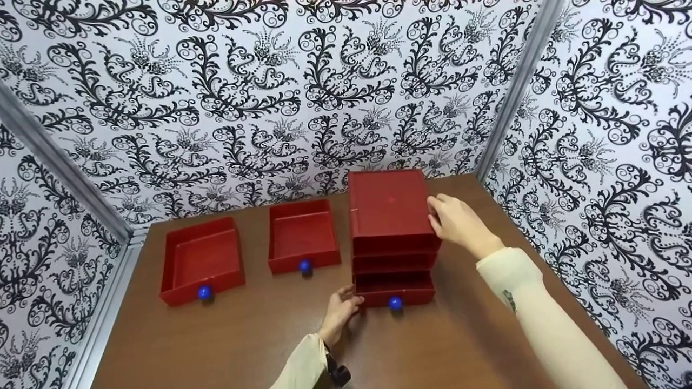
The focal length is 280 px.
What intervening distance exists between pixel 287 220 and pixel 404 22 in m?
0.60

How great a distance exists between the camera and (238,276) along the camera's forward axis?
713mm

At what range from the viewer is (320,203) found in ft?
2.85

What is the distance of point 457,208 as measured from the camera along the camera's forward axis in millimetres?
509

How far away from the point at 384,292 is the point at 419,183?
26.7 cm

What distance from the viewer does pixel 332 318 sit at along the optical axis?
1.796ft

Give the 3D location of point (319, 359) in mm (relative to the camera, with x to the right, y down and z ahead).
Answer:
(-43, 294, 497)

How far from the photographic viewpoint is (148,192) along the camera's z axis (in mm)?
807

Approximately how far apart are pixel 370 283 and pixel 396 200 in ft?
0.74

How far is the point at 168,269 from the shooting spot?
762mm

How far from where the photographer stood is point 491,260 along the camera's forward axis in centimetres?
44.8

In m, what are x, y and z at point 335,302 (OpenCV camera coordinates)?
(-0.020, 0.234, 0.598)

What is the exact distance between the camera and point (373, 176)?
0.68 m

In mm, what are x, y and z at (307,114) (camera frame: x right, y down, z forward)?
(-93, -196, 711)

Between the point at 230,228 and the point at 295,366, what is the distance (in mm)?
438

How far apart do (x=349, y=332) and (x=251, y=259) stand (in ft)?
1.08

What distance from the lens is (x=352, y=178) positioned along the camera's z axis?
67.9 centimetres
